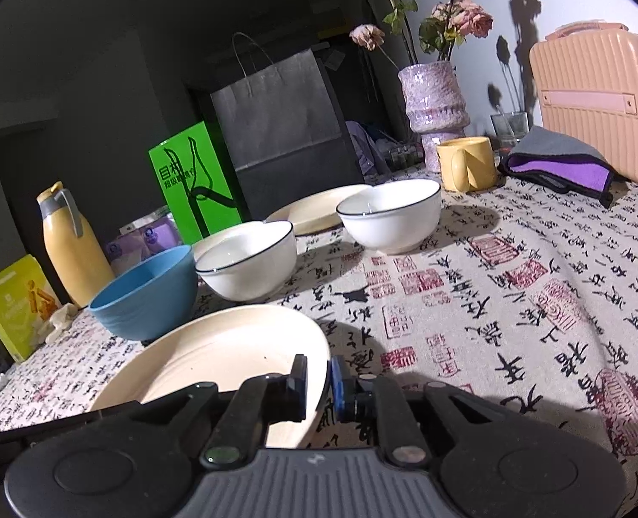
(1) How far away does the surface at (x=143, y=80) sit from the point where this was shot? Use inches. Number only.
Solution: 93.5
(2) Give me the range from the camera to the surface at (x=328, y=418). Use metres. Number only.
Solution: 0.152
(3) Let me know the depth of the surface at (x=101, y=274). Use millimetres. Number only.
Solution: 651
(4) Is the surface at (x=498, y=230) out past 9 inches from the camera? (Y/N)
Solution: Y
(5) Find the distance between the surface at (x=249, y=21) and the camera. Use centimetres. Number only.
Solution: 314.4
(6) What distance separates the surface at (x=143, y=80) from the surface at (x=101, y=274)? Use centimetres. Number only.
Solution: 275.0
